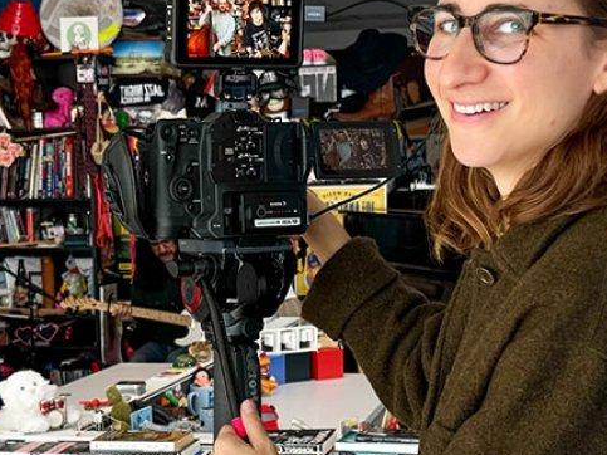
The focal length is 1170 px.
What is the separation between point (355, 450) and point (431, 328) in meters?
0.86

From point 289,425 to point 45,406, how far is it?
2.22 feet

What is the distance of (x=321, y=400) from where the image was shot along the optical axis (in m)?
3.47

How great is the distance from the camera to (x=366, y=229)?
16.1ft

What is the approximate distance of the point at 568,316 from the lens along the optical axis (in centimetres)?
94

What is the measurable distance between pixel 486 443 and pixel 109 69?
5.77 metres

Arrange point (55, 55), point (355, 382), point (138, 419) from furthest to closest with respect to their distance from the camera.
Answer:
point (55, 55), point (355, 382), point (138, 419)

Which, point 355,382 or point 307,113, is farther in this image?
point 307,113

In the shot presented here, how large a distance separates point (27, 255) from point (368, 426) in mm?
4967

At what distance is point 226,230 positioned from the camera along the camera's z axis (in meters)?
1.52

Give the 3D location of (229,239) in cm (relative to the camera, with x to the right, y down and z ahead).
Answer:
(-10, 2, 154)

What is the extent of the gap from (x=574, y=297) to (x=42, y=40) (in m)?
6.01

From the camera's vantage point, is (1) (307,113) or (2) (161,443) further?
(1) (307,113)

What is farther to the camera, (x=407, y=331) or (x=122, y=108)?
(x=122, y=108)

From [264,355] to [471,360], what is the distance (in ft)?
8.72

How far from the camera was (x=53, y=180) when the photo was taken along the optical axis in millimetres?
6752

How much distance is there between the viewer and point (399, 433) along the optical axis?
2272 millimetres

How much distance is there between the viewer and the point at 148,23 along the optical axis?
6.53 m

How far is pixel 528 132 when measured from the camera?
3.52 feet

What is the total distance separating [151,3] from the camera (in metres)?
6.59

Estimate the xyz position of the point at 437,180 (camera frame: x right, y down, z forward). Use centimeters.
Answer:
(16, -6, 140)

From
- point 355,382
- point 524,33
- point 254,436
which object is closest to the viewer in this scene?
point 524,33

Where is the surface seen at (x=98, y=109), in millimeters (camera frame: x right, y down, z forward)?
(-1144, -656, 6498)
